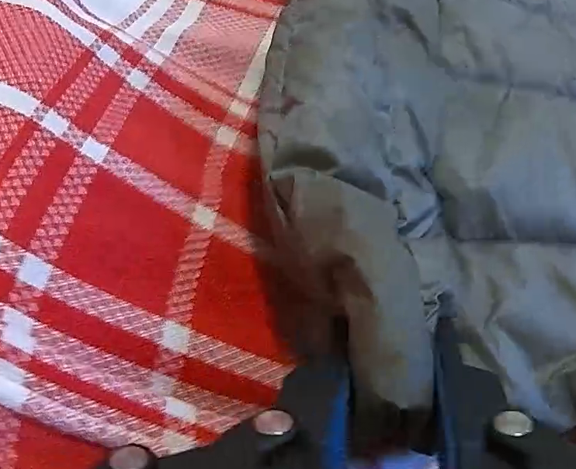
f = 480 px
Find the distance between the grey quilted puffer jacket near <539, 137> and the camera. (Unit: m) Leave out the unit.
0.161
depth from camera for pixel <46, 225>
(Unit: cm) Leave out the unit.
12.3
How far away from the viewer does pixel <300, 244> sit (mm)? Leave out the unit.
115
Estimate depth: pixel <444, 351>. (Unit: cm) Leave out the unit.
9.7
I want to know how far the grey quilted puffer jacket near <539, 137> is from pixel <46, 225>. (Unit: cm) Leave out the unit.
17.3
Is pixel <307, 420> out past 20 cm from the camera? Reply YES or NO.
NO
